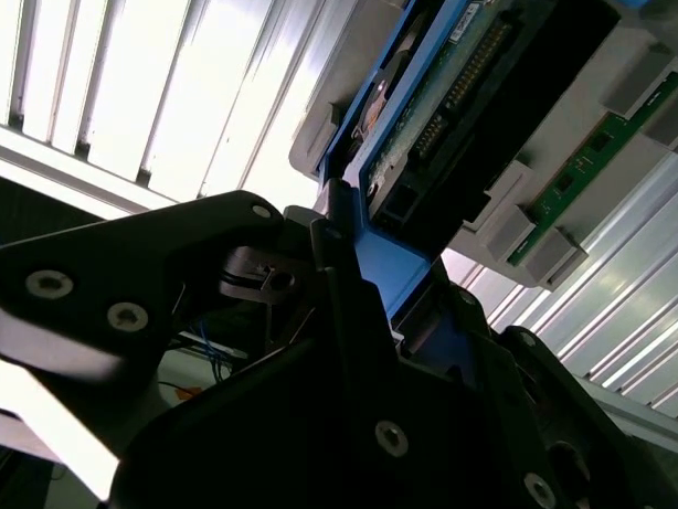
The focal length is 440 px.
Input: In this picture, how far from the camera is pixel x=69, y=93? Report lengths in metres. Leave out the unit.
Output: 0.260
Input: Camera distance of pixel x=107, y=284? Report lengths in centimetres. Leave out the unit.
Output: 7.2
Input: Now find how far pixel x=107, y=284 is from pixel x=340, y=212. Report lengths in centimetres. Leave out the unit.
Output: 7.5
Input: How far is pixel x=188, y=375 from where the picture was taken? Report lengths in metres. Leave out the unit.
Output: 1.340
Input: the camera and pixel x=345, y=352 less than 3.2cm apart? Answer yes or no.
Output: No
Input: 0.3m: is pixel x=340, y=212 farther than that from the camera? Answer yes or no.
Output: No
